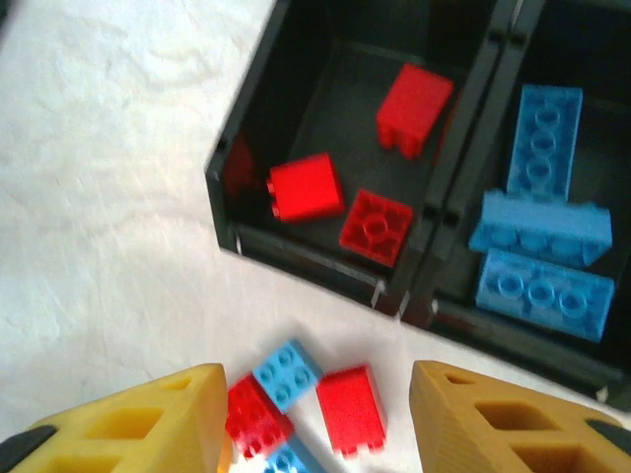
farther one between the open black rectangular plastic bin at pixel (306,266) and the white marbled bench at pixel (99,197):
the white marbled bench
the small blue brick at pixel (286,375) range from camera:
9.6 in
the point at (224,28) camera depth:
12.0 in
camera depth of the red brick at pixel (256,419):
9.6 in
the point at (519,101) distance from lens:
9.0 in
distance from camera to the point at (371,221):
8.7 in
